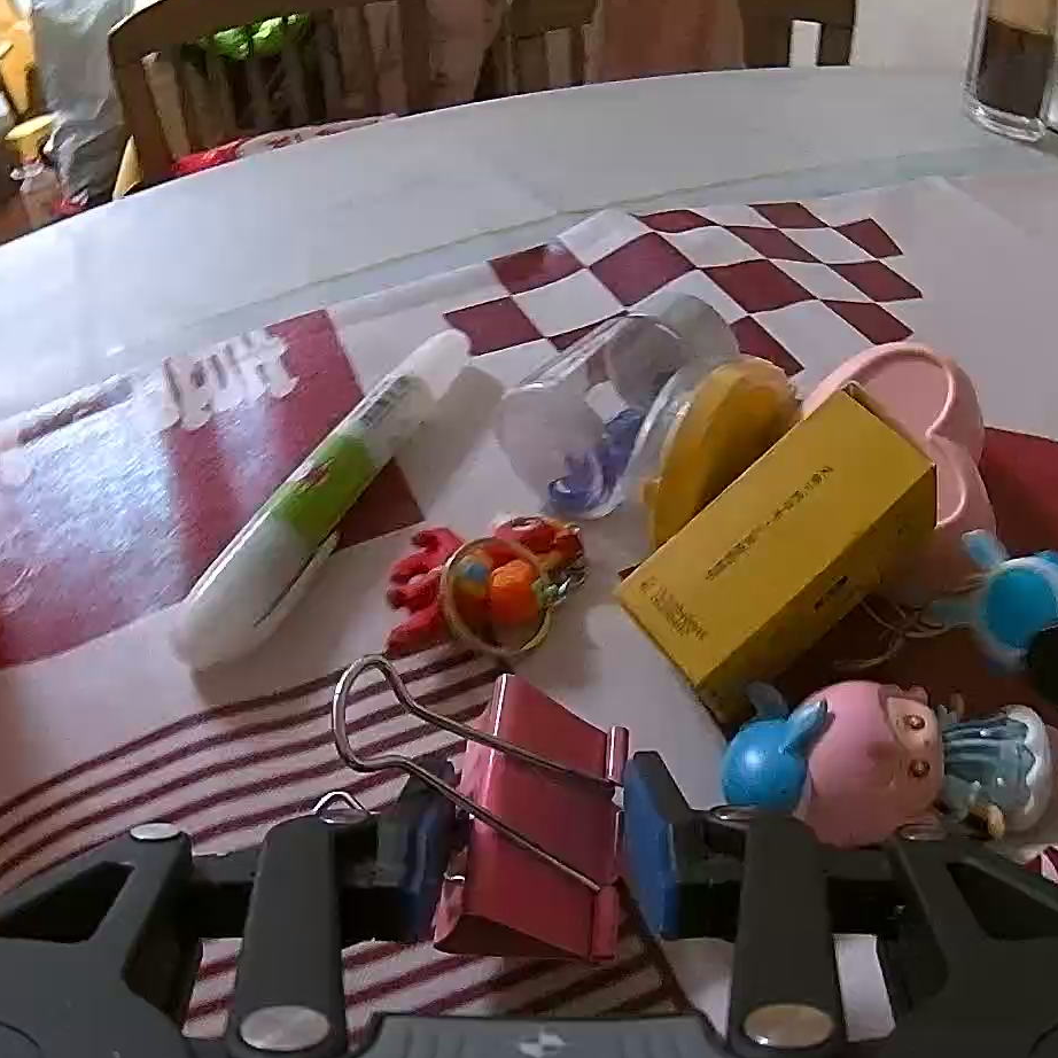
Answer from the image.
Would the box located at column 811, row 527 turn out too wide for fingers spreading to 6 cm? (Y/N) N
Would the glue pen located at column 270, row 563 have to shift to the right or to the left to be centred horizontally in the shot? right
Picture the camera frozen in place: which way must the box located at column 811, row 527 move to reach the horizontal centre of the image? left
